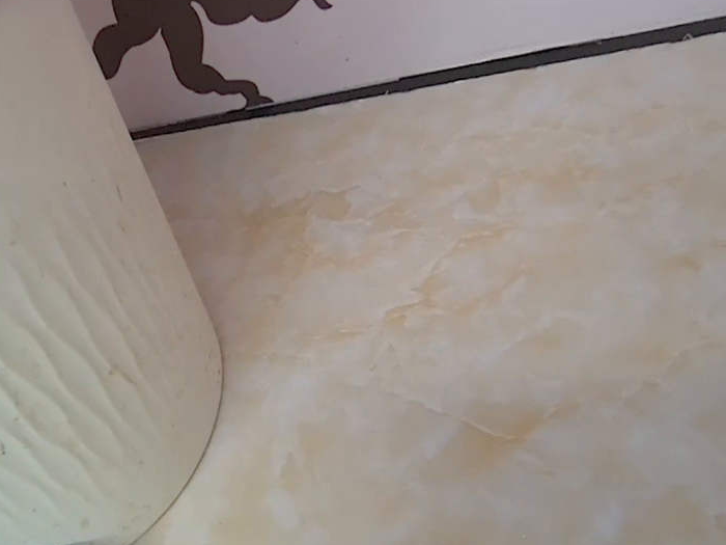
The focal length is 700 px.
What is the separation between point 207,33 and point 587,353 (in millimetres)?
375

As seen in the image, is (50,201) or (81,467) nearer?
(50,201)

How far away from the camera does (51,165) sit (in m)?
0.243

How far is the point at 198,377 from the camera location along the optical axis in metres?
0.367

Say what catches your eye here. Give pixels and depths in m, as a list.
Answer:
- marble floor [667,326]: 0.380 m

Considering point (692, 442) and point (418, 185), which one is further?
point (418, 185)

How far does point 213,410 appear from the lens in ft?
1.263

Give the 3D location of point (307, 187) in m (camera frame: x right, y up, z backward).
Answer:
(-0.044, 0.054, -0.501)

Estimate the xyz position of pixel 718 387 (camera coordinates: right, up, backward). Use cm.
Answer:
(15.8, -5.3, -35.4)

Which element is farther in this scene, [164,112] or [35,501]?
[164,112]

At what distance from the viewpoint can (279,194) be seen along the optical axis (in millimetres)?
504

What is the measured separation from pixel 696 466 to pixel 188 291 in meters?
0.253

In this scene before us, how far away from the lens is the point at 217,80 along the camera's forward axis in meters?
0.596

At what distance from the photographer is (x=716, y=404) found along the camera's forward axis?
1.147ft

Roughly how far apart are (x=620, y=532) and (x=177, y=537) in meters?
0.213

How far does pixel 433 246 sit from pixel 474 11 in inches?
7.66

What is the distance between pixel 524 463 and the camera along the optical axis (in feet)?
1.134

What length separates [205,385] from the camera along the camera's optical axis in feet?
1.241
